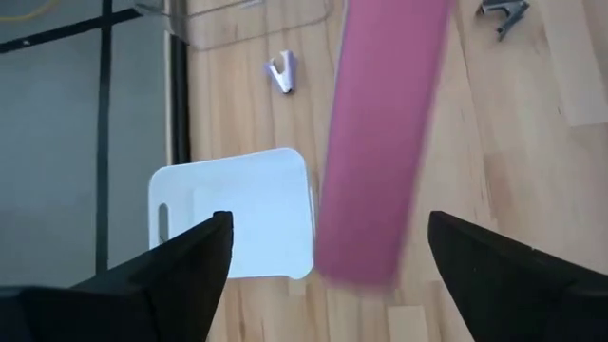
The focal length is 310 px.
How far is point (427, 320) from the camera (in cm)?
35.0
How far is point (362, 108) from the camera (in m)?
0.095
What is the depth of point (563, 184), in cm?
33.8
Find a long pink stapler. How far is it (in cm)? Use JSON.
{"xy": [395, 28], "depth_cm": 9.4}
